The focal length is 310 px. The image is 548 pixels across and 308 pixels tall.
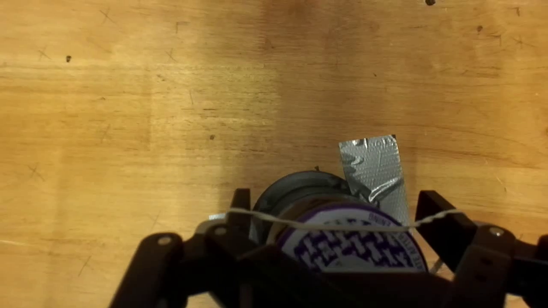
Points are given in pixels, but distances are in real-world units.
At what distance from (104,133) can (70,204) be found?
0.217ft

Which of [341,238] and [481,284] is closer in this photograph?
[481,284]

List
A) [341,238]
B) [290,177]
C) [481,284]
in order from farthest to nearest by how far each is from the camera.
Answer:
[290,177]
[341,238]
[481,284]

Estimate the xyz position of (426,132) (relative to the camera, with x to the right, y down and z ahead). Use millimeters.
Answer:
(128, -20, 267)

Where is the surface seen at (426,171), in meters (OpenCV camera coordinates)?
(0.127, 0.013, 0.265)

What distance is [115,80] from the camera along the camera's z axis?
0.271 m

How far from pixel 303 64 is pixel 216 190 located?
5.17 inches

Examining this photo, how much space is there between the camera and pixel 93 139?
269 mm

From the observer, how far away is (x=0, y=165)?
0.878 feet

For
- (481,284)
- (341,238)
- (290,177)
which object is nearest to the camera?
(481,284)

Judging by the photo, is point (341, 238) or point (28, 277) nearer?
point (341, 238)

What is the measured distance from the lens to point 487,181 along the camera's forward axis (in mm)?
264

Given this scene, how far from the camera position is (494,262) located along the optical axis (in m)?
0.090

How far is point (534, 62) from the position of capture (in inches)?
10.64

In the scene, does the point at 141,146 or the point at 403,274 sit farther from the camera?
the point at 141,146

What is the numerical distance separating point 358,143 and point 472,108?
0.333 feet

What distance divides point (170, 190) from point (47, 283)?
12.8cm

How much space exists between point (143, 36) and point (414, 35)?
0.773ft

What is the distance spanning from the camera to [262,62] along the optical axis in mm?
272

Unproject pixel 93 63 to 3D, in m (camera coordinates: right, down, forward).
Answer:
(-0.158, -0.080, 0.272)

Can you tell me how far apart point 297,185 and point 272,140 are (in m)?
0.044

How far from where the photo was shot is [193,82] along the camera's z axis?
0.271 meters

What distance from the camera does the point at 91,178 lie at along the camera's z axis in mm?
267
